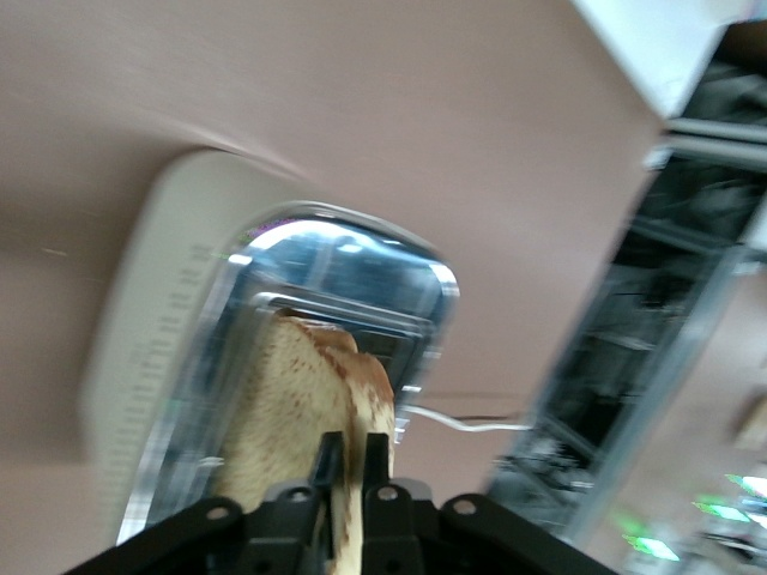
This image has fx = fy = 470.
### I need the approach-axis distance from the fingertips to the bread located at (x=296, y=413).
1.9 centimeters

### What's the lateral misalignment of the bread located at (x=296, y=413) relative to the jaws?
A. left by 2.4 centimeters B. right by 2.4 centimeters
A

